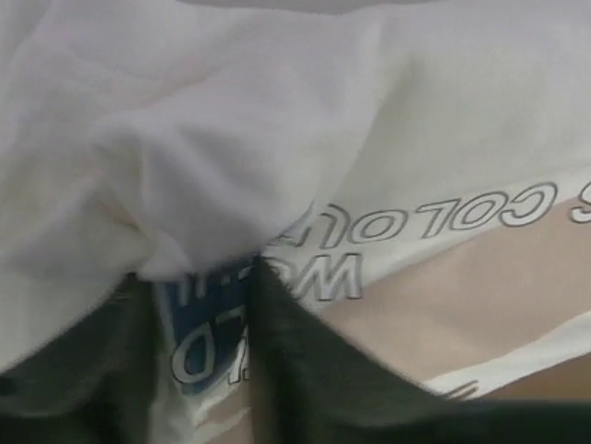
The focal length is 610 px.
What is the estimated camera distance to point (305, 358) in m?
0.088

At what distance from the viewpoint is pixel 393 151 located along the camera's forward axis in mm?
129

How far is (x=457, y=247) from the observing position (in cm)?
15.0

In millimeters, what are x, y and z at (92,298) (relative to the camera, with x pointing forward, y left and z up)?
(133, 45, -17)

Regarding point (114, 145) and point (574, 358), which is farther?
point (574, 358)

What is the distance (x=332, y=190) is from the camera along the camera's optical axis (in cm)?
12.4

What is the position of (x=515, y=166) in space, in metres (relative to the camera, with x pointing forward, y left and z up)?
(0.141, -0.047, 0.012)

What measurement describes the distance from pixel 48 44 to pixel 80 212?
3.2cm

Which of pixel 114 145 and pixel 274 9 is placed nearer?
pixel 114 145

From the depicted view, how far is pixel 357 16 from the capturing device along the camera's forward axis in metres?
0.119

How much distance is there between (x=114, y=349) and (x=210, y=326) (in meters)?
0.039

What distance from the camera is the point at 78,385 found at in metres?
0.071

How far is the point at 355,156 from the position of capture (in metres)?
0.122

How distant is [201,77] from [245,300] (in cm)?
4.6

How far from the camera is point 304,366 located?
84 mm

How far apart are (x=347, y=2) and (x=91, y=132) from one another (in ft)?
0.219

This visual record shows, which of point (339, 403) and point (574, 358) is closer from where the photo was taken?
point (339, 403)

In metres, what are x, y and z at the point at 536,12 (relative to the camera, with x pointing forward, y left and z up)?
(0.131, -0.049, 0.043)

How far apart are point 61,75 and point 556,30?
9.9 cm

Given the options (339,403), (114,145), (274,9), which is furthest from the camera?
(274,9)

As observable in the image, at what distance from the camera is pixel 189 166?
0.104 meters

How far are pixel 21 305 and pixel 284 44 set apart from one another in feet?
0.274

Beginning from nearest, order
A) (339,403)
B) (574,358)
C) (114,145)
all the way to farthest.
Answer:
(339,403) → (114,145) → (574,358)
